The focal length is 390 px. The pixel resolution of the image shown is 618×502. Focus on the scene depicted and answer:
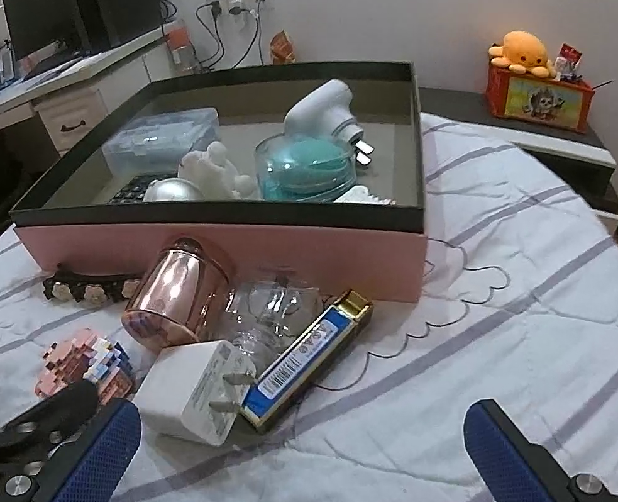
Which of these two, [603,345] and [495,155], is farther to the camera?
[495,155]

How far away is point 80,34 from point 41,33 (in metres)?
0.46

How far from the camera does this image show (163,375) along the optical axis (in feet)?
0.51

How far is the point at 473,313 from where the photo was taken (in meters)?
0.19

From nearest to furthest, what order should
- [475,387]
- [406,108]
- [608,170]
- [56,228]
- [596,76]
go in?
[475,387] < [56,228] < [406,108] < [608,170] < [596,76]

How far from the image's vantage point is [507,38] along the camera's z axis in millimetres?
933

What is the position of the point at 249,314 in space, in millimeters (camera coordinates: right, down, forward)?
(-29, 31, 187)

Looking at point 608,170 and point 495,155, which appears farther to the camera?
point 608,170

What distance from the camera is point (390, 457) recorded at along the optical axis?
0.458 feet

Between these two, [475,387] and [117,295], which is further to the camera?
[117,295]

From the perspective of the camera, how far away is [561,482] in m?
0.06

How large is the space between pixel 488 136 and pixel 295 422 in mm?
307

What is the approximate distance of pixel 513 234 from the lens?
0.23m

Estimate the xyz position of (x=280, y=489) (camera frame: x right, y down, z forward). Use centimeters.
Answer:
(-1.1, 9.5, 13.5)

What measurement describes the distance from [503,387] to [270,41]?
4.632ft

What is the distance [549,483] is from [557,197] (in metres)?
0.25

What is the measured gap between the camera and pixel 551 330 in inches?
6.77

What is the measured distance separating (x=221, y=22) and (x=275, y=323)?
1415mm

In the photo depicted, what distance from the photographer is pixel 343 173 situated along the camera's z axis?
0.26 metres

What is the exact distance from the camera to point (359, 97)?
35.6cm

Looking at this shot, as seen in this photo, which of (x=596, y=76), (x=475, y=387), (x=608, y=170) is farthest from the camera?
(x=596, y=76)

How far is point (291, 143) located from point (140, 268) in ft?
0.44

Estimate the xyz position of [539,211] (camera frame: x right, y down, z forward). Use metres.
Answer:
(0.162, -0.032, 0.240)
